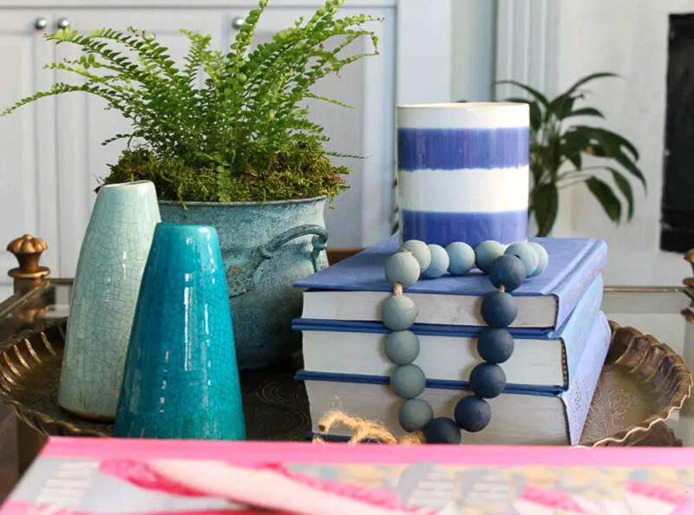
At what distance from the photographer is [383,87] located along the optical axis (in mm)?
2109

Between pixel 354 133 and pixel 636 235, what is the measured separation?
84cm

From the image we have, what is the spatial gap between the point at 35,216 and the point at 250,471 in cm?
190

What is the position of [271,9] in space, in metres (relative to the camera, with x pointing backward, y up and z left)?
(-2.08, 0.55, 0.17)

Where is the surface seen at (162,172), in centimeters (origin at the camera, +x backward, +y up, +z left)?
(-67, 6, 13)

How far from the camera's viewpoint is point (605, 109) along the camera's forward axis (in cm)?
238

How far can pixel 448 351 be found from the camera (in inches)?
21.6

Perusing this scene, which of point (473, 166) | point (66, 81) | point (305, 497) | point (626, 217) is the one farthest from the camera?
point (626, 217)

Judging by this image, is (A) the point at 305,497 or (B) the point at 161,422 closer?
(A) the point at 305,497

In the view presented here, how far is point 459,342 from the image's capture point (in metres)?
0.54

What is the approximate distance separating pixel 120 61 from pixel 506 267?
32 centimetres

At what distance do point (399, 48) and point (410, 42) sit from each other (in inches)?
1.2

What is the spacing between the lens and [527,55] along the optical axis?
2.22 m

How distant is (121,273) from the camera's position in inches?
22.8

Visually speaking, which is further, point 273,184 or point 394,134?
point 394,134

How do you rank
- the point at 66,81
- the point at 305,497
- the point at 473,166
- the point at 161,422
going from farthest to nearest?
the point at 66,81, the point at 473,166, the point at 161,422, the point at 305,497

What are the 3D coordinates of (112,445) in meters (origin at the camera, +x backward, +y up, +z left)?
(-0.36, -0.07, 0.09)

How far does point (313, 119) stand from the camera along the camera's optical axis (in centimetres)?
212

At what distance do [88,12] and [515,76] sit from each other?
996 mm

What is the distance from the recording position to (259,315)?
690 millimetres

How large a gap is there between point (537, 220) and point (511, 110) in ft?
4.62

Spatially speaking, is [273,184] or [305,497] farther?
[273,184]

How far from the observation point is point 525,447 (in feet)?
1.21
